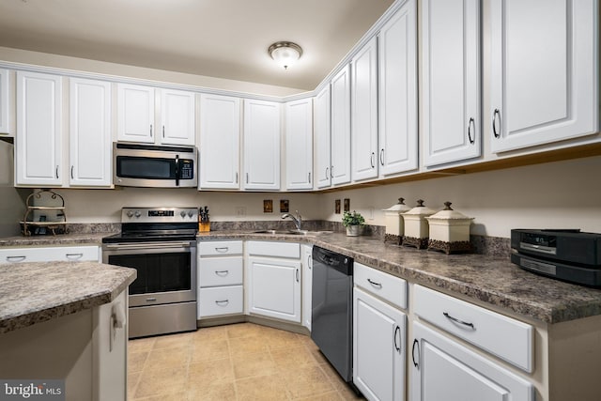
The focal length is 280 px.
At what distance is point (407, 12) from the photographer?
1638mm

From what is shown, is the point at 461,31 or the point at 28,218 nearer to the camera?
the point at 461,31

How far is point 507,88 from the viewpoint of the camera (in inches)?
43.9

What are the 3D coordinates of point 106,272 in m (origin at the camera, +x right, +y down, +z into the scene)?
(-0.70, 0.26, 1.02)

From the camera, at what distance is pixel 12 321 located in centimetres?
60

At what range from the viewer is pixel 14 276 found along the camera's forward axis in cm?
94

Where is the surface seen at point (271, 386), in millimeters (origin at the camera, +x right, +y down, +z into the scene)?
(-182, 1180, 1795)

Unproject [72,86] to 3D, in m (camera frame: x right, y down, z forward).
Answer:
(-2.06, -1.03, 2.56)

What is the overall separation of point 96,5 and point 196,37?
28.7 inches

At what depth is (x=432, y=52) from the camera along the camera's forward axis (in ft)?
4.83

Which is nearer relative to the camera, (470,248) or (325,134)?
(470,248)

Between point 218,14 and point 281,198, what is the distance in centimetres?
195

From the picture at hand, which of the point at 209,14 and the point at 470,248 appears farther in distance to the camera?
the point at 209,14

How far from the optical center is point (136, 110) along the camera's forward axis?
274 centimetres

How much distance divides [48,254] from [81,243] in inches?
8.9

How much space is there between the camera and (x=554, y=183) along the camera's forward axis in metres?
1.24

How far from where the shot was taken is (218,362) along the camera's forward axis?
6.83 feet

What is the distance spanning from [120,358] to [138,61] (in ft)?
9.77

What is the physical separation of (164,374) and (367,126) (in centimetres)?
224

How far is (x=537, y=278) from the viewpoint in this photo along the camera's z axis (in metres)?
1.01

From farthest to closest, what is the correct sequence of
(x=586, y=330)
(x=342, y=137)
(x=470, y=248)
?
(x=342, y=137), (x=470, y=248), (x=586, y=330)

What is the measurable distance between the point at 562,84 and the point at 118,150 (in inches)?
122

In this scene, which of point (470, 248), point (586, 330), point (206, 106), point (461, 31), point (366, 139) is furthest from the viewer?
point (206, 106)
